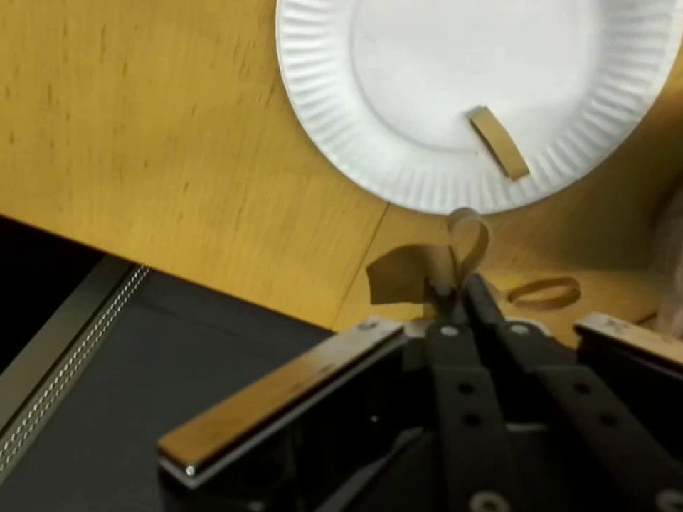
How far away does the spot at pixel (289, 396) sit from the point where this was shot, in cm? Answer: 9.8
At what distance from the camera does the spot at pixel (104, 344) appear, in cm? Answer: 48.5
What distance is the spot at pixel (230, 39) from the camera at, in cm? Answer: 34.0
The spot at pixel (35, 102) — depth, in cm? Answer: 40.3
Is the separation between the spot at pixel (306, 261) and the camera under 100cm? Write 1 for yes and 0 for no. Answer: 1
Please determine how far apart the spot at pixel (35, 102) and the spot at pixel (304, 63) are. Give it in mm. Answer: 217
